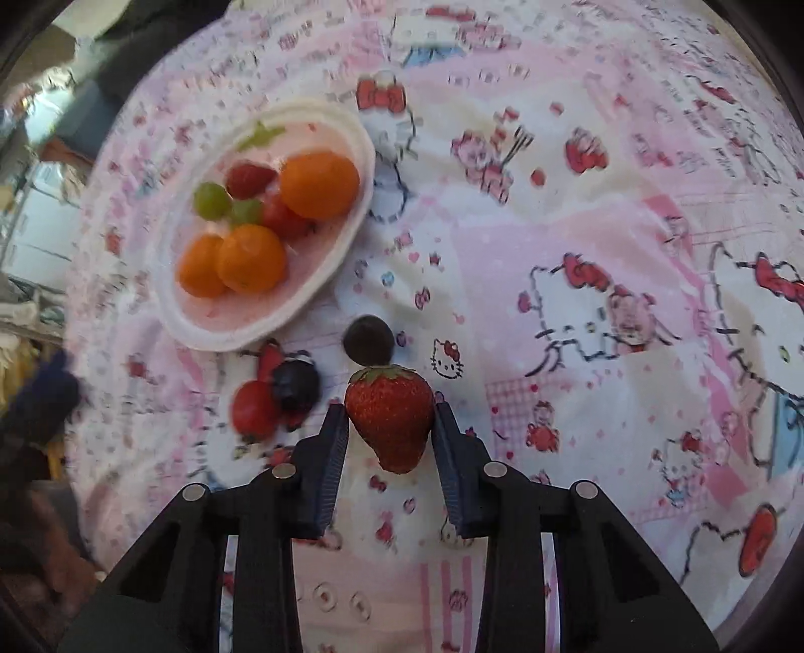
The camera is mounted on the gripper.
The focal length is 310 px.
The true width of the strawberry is 3.2cm.
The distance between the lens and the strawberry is 10.8cm.
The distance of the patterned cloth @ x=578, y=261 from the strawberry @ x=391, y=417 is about 10.9cm.
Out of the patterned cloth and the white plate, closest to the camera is the patterned cloth.
